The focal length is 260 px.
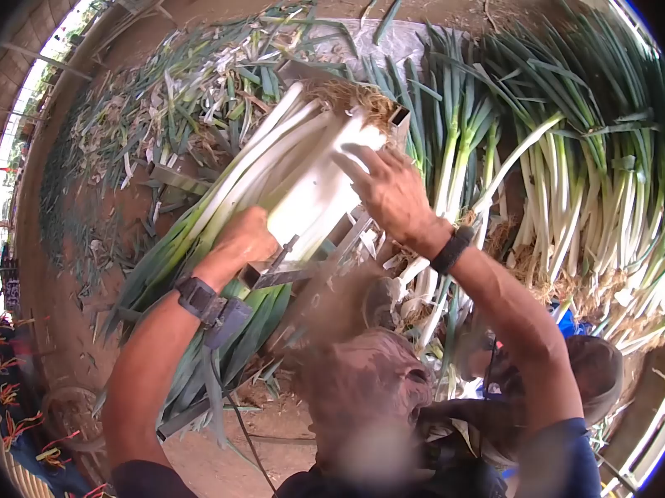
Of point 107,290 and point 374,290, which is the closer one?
point 374,290

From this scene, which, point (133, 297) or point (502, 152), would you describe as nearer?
point (133, 297)

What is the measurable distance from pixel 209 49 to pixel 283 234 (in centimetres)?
123.9

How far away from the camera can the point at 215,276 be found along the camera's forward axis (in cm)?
25.5

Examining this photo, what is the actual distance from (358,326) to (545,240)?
564mm

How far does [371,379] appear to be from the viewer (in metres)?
0.217

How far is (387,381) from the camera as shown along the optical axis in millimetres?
215

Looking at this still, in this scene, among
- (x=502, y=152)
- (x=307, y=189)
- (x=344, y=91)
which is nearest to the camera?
(x=307, y=189)

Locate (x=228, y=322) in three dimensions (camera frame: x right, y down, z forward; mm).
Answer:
(-119, 84, 267)

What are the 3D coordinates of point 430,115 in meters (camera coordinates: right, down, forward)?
(0.302, -0.410, 0.663)

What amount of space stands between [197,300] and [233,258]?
65mm

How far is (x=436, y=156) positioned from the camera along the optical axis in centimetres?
64.5

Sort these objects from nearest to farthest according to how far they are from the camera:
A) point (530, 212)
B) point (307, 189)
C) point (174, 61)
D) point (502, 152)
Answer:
point (307, 189) → point (530, 212) → point (502, 152) → point (174, 61)

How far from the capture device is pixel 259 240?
0.305m

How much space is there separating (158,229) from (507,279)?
3.706 ft

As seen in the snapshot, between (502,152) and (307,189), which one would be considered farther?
(502,152)

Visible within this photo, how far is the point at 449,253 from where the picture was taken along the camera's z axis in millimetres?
285

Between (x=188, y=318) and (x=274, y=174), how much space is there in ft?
1.146

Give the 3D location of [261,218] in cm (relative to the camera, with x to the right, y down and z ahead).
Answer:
(-9.5, -4.1, 33.0)

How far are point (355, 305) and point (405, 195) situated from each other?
0.458 meters

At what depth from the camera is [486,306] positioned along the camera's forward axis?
0.263m

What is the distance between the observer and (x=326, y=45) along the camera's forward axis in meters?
0.797

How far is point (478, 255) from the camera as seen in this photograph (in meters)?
0.273
